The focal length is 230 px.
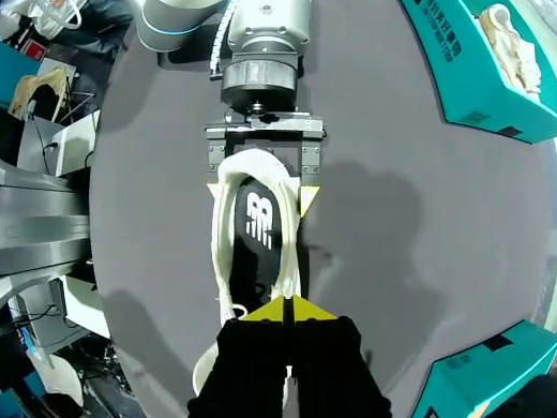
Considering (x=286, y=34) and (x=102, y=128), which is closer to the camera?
(x=286, y=34)

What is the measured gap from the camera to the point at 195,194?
0.973 ft

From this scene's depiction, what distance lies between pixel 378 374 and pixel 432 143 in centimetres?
36.8

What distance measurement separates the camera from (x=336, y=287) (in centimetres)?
27.6

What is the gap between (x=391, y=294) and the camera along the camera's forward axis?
268 mm

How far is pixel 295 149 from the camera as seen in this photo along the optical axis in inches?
11.21

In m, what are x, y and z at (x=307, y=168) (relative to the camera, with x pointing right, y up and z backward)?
(0.032, 0.044, -0.241)

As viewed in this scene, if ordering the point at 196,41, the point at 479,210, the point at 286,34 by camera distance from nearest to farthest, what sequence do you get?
1. the point at 286,34
2. the point at 479,210
3. the point at 196,41

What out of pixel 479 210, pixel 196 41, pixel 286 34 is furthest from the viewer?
pixel 196 41

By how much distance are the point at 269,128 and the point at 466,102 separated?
0.899 ft

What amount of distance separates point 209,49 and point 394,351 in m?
0.57

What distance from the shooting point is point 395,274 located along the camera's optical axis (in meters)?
0.27

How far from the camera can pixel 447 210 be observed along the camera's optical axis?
0.856ft

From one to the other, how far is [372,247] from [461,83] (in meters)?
0.27

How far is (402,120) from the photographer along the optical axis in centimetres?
27.0

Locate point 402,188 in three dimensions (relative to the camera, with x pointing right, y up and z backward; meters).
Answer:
(0.164, 0.029, -0.270)

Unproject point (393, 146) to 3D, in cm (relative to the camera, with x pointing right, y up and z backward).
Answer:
(15.5, 8.6, -27.2)

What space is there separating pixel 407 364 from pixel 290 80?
42.0 centimetres

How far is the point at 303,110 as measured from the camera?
28.5 centimetres

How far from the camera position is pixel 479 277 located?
249 mm

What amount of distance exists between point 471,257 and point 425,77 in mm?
299

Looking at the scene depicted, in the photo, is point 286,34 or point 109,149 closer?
point 286,34

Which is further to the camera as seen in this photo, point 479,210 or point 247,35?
point 479,210
